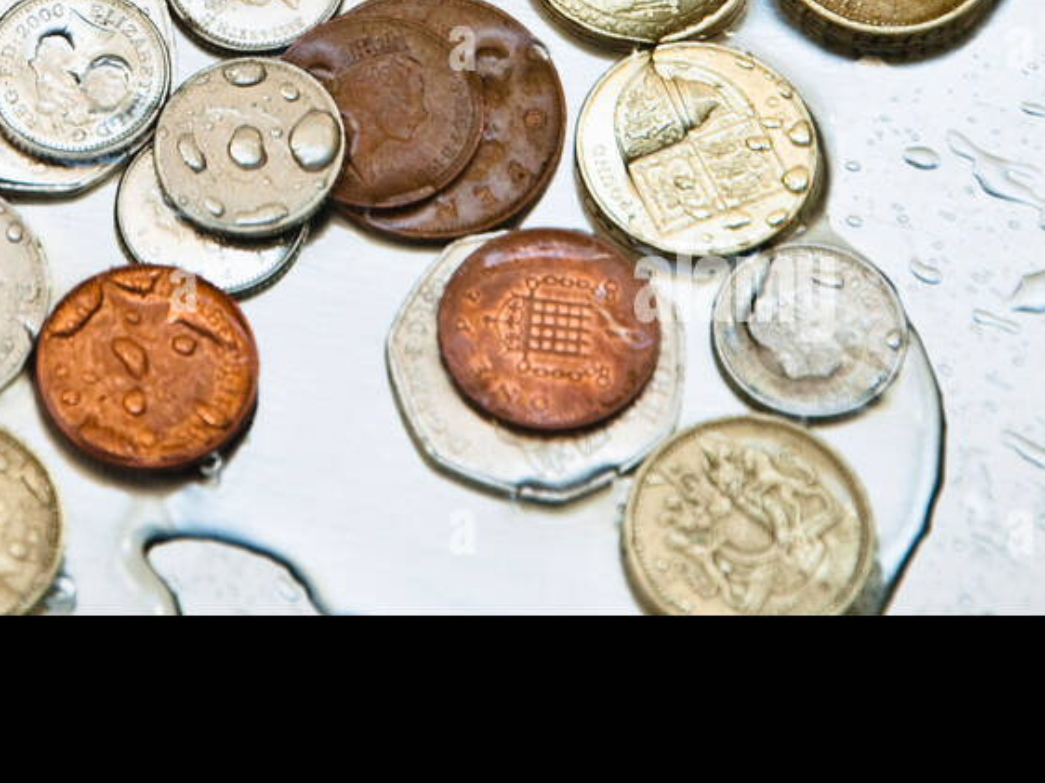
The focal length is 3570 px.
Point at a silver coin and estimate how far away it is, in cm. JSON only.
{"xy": [501, 441], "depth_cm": 32.5}
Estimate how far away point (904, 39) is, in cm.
34.3
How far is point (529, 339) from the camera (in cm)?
32.8
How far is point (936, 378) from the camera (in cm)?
32.8
